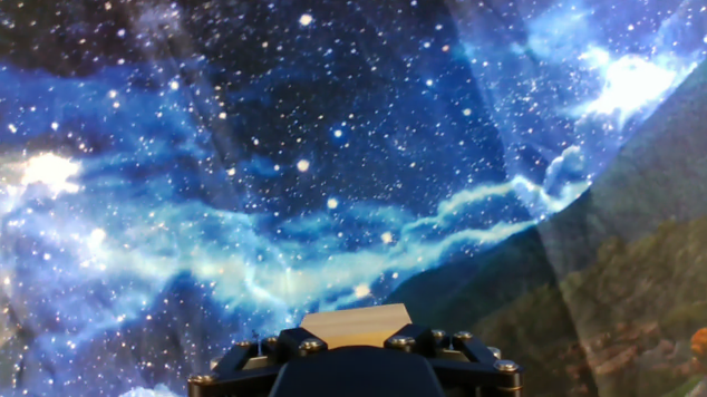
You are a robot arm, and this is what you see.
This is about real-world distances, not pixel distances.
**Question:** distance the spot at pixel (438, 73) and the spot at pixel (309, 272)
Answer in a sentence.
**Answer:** They're about 0.187m apart.

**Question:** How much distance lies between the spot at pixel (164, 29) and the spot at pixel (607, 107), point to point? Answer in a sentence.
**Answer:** My estimate is 0.348m.

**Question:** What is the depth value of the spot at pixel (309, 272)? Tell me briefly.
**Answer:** Roughly 0.401m from the viewpoint.

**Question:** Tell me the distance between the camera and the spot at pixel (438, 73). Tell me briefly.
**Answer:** Maybe 0.393m.

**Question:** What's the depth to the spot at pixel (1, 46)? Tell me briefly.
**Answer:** 0.388m.

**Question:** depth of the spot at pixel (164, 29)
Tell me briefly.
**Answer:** 0.388m or so.

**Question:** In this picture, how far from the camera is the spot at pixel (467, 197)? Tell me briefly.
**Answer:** 0.400m or so.

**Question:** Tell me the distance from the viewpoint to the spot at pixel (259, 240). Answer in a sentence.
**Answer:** It's 0.399m away.

